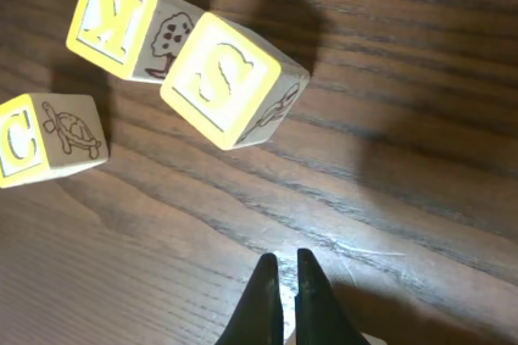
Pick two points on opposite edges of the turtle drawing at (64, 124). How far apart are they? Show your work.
Physical size ≈ 2.8 cm
Edges: (44, 101), (93, 159)
Apparent size = √((93 - 44)² + (159 - 101)²) = 76 px
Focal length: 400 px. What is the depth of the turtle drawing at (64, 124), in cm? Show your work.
Depth = focal length × physical size / apparent size = 400 × 2.8 / 76 = 14.7 cm
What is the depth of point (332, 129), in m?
0.134
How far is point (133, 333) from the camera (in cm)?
17.2
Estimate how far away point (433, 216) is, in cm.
12.4
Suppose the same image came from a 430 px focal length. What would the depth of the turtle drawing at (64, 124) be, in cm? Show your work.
Depth = focal length × physical size / apparent size = 430 × 2.8 / 76 = 15.8 cm
